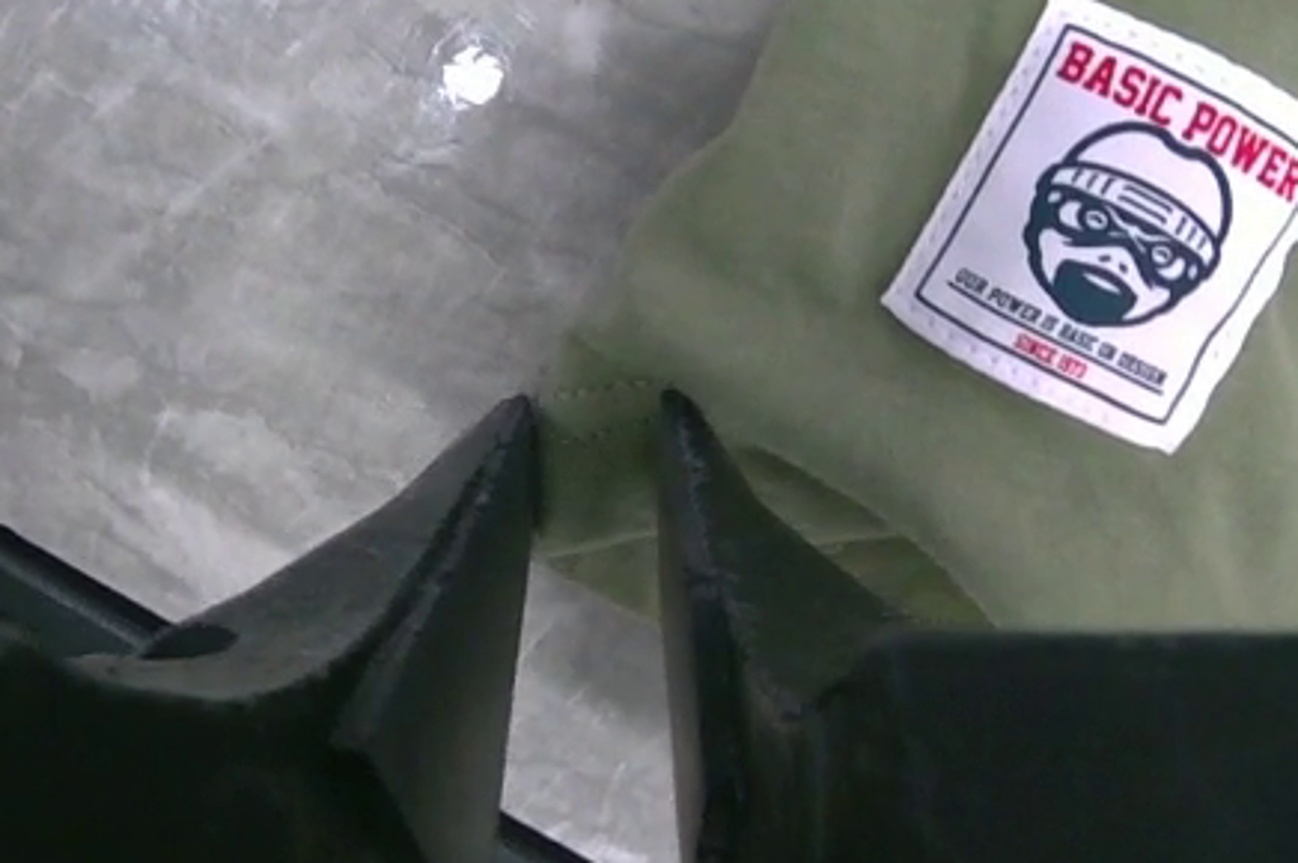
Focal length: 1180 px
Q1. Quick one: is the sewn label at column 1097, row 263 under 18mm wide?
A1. no

